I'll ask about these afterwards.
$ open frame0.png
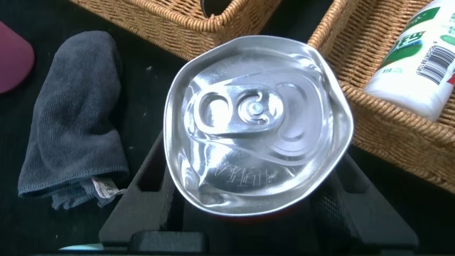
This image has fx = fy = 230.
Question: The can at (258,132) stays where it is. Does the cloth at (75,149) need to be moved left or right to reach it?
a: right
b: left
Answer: a

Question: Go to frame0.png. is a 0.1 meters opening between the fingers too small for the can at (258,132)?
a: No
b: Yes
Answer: a

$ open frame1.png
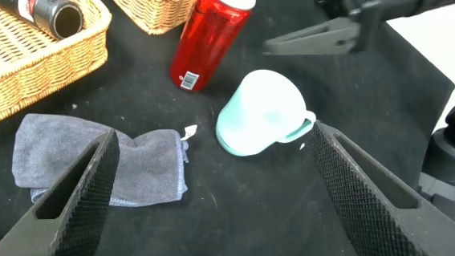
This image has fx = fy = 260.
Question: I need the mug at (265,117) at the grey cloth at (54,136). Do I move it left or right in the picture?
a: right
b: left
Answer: b

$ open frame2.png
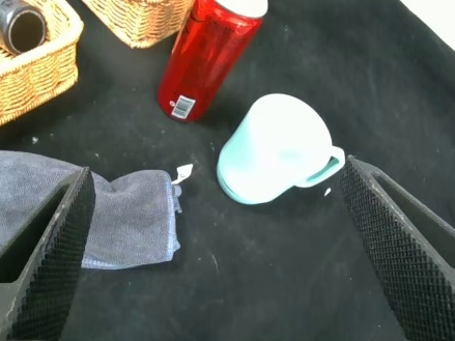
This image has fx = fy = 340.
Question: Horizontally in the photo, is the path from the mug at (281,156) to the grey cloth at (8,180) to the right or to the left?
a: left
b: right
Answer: a

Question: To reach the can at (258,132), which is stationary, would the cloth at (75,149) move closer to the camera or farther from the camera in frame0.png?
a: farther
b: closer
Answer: b

